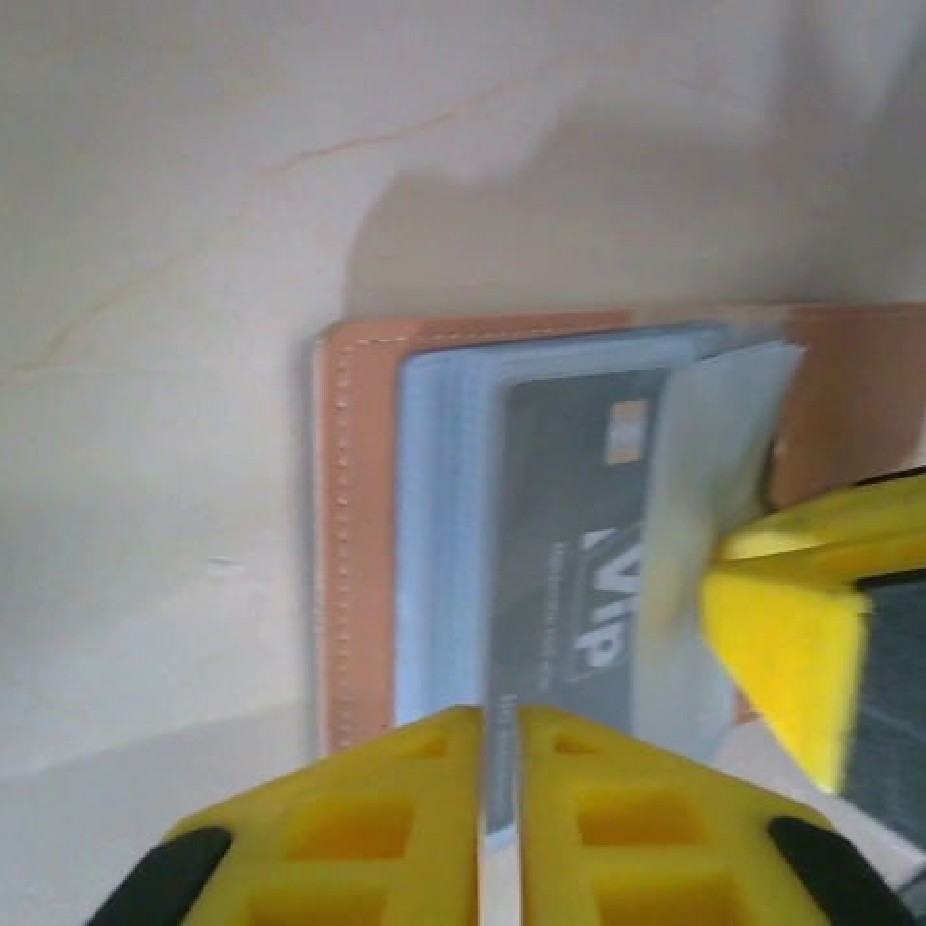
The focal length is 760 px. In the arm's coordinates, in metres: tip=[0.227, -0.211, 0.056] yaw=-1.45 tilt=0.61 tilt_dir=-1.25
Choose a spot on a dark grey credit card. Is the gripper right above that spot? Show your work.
Dark grey credit card: pixel (573, 521)
Where the gripper would land: (373, 623)
Gap right in the image ≈ 0.035 m
Gap up in the image ≈ 0.012 m
Image right, in the arm's axes = (cos(yaw), sin(yaw)) = (cos(-1.45), sin(-1.45)) = (0.121, -0.993)
Image up, in the arm's axes = (-sin(yaw), cos(yaw)) = (0.993, 0.121)
Move = gap right × image right + gap up × image up = 0.035 × (0.121, -0.993) + 0.012 × (0.993, 0.121) = (0.016, -0.033) m
New position = tip + move = (0.227, -0.211) + (0.016, -0.033) = (0.243, -0.244) m
Distance to move = √(0.016² + (-0.033)²) = 0.037 m
Lined up (within 0.02 m)? 0.037 ≥ 0.02, so no
